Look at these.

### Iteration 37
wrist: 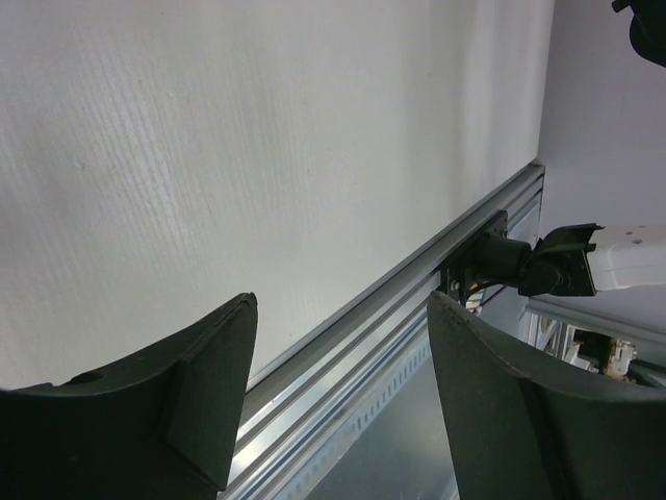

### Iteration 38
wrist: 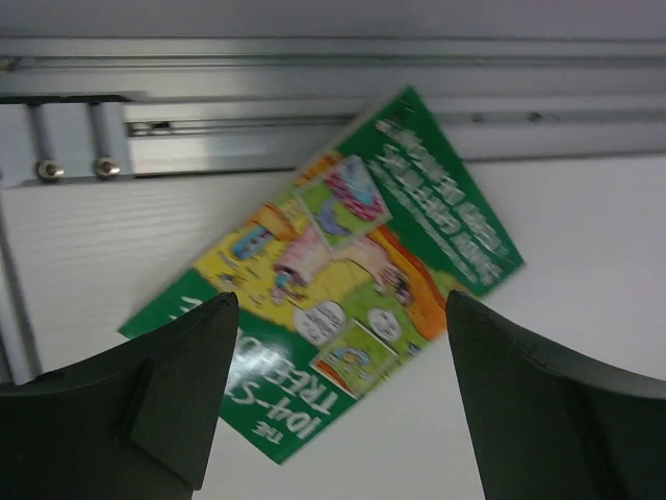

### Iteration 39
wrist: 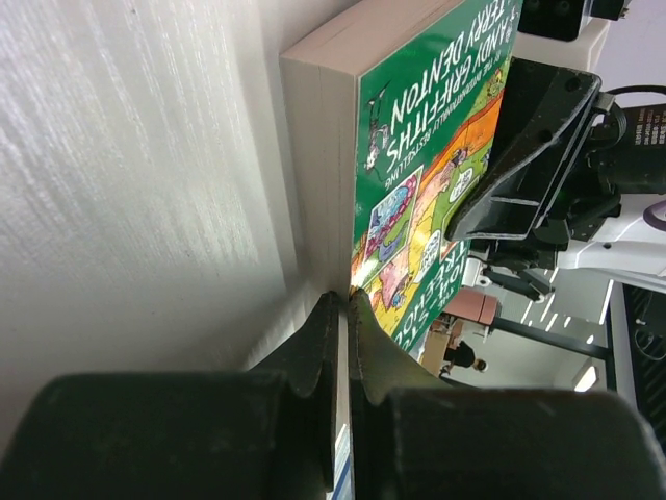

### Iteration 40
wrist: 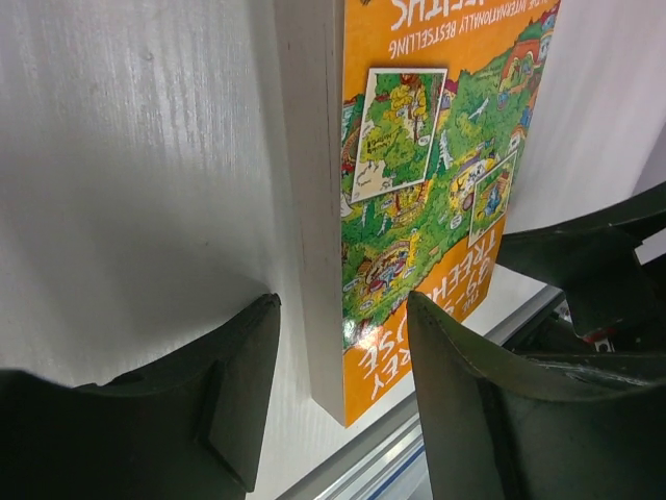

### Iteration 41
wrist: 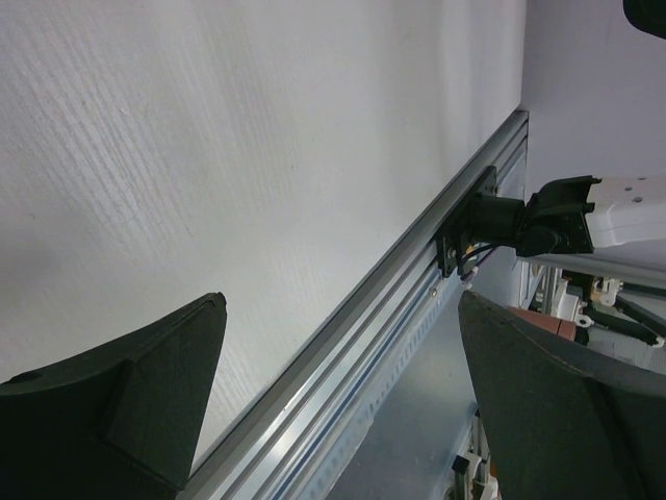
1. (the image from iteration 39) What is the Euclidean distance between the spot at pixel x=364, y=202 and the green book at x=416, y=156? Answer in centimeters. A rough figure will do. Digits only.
3
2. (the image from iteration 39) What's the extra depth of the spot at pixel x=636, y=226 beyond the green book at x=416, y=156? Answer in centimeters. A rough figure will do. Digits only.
21
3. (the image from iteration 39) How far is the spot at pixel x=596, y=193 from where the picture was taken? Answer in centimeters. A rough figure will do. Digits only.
33
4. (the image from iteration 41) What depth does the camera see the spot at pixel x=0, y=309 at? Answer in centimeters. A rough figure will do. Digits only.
14
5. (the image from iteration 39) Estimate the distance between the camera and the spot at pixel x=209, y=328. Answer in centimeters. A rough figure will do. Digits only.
9
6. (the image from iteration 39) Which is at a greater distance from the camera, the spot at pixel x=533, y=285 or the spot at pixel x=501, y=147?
spot at pixel x=533, y=285
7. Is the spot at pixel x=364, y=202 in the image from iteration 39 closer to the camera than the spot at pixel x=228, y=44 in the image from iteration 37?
Yes.
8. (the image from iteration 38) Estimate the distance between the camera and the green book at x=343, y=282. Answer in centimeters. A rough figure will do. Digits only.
22
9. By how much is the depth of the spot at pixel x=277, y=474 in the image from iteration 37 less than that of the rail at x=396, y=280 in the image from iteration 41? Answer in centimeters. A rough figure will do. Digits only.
8
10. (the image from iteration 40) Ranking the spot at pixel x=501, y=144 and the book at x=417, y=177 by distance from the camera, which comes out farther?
spot at pixel x=501, y=144
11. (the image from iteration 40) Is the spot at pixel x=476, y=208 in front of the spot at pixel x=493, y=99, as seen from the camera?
No.
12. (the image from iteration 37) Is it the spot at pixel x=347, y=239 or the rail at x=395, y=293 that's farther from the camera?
rail at x=395, y=293
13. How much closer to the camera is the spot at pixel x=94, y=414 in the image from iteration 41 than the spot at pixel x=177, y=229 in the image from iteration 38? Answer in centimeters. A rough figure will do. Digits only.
15
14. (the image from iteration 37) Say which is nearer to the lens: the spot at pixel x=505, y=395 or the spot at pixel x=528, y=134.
spot at pixel x=505, y=395
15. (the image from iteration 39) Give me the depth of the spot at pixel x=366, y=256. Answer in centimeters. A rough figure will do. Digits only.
14
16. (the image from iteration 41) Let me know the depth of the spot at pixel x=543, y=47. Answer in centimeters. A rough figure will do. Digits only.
65
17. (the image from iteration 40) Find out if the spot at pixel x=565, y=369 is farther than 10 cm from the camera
Yes.
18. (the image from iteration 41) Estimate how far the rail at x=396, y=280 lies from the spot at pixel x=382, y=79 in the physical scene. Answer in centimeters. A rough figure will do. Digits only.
19
